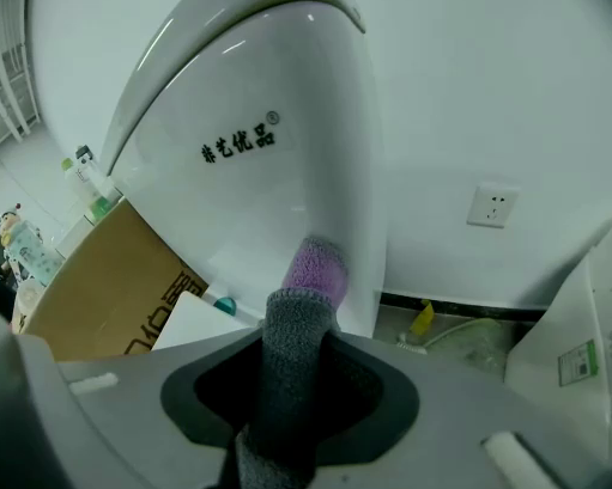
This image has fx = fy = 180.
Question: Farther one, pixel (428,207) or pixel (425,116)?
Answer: Probably pixel (428,207).

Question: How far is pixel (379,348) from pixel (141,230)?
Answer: ~405 mm

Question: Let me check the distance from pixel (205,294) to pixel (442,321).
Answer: Roughly 737 mm in a straight line.

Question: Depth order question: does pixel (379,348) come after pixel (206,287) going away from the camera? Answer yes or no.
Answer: No.

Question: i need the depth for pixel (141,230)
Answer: Approximately 269 mm.

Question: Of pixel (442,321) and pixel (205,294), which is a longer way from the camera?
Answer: Pixel (442,321) lies farther out.

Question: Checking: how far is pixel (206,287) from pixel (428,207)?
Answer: It's about 529 mm.

